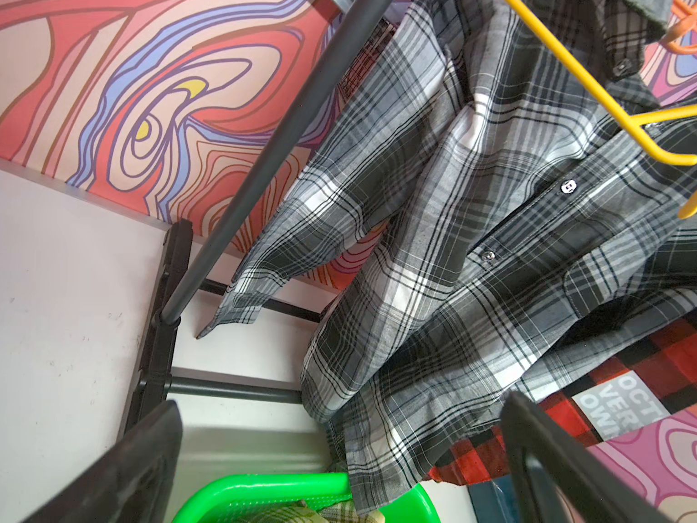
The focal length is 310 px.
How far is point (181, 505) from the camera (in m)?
0.081
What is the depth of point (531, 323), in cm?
30.9
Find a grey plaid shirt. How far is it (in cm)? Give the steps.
Location: (538, 257)
Opposite edges: (311, 159), (611, 354)
Size in pixels = sqrt((611 - 311)^2 + (354 - 159)^2) = 358 px
Real size ≈ 36.5 cm
Depth = focal length * real size / size in pixels = 310 * 36.5 / 358 = 31.6 cm
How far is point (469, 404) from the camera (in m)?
0.340
